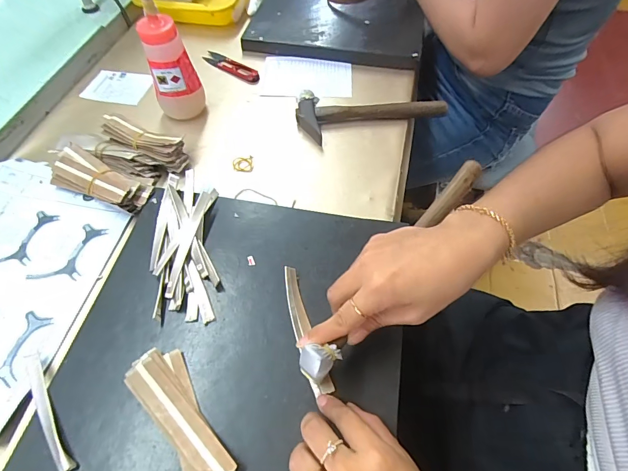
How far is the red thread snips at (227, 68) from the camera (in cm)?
61.0
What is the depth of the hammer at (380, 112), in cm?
52.5
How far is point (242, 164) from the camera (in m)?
0.494
